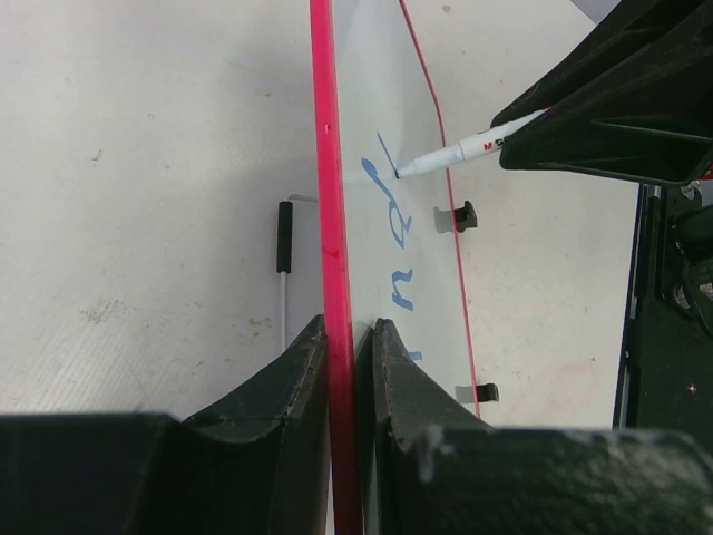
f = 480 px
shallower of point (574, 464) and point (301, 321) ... point (574, 464)
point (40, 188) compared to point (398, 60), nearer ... point (398, 60)
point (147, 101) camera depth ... 33.9 cm
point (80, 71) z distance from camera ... 32.5 cm
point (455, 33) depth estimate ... 51.2 cm
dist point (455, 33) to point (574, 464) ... 55.5 cm
